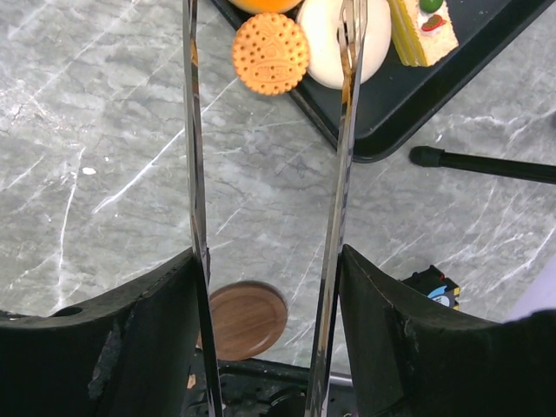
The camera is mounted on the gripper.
Q1. Rotate the picture 90 degrees clockwise: which edge, top or bottom, is the black rectangular tray located at (402,95) now closer to?
A1. bottom

Q2. Turn the picture a quarter turn clockwise: would the yellow cake slice located at (423,36) be above or below the orange pastry located at (269,47)?
A2. below

Q3. Suppose the orange pastry located at (269,47) stays put and the yellow cake slice located at (423,36) is blown away from it. Would the yellow cake slice located at (423,36) drift to the right in the photo?
A3. yes

